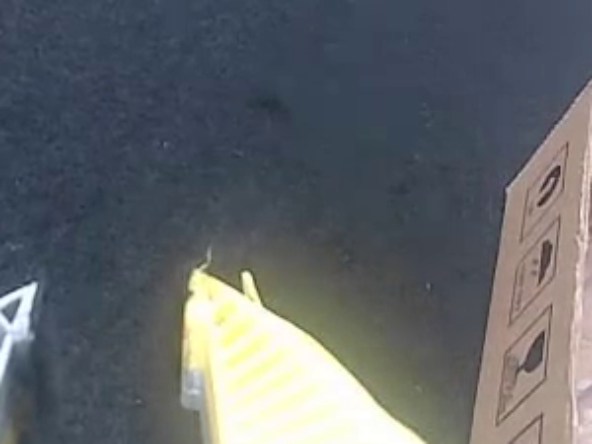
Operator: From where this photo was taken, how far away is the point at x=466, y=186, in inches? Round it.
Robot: Around 13 inches
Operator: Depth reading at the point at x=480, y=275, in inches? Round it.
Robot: Around 12 inches
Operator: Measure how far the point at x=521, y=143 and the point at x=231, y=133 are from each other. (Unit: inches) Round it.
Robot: Around 4 inches
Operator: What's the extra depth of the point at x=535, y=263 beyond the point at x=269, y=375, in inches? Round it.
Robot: Around 6 inches
